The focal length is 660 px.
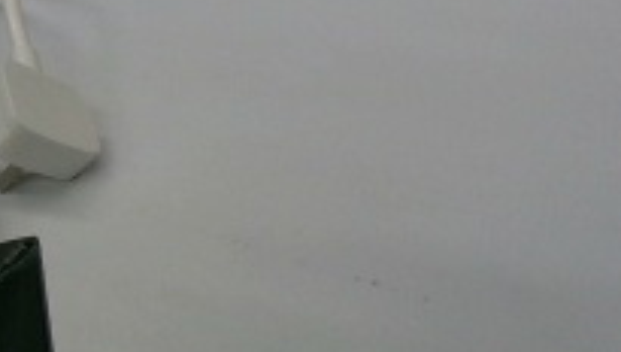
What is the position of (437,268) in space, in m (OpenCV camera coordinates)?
(0.037, 0.027, 0.191)

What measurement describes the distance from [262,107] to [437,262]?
0.335 ft

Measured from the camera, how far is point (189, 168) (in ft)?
0.771

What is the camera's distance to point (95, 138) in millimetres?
235

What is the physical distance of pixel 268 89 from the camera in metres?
0.270

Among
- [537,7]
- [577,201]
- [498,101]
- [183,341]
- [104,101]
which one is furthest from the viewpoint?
[537,7]

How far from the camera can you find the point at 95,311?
18.7 centimetres

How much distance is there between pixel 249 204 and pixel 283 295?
0.041m

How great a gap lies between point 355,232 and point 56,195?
0.351 feet

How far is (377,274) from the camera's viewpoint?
191 millimetres

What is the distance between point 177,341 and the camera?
177 millimetres

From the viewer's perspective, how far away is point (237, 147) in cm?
24.2

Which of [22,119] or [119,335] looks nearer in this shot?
[119,335]

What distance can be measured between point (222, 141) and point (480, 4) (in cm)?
14.5

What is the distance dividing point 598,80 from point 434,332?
0.453 ft

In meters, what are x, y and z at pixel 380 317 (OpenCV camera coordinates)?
(0.019, 0.039, 0.179)

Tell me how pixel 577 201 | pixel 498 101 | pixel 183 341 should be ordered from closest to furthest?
pixel 183 341 < pixel 577 201 < pixel 498 101

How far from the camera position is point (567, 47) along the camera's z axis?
278 millimetres

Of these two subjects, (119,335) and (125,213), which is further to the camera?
(125,213)

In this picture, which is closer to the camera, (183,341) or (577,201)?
(183,341)

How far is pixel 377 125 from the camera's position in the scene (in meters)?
0.246

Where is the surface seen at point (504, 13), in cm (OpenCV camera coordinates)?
(8.7, -7.2, 30.4)

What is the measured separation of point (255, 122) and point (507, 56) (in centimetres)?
10.8
